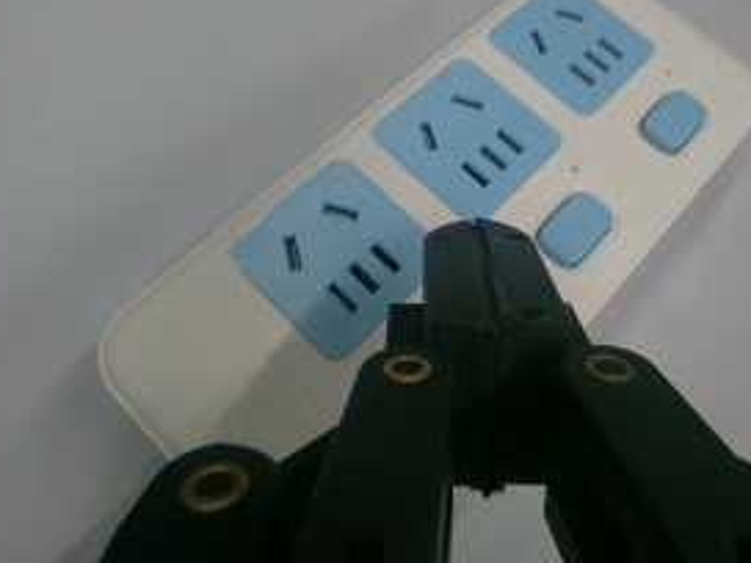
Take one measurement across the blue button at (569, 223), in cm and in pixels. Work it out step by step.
Real size ≈ 1.2 cm
Edge pixels: (555, 209), (594, 248)
Apparent size = √((594 - 555)² + (248 - 209)²) = 55 px
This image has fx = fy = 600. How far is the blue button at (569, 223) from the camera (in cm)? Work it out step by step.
Distance = focal length · real size / apparent size = 600 · 1.2 / 55 = 13.1 cm
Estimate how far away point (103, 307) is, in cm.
15.0
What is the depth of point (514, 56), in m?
0.154
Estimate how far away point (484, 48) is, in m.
0.155
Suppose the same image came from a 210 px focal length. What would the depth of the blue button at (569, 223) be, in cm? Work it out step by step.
Distance = focal length · real size / apparent size = 210 · 1.2 / 55 = 4.6 cm
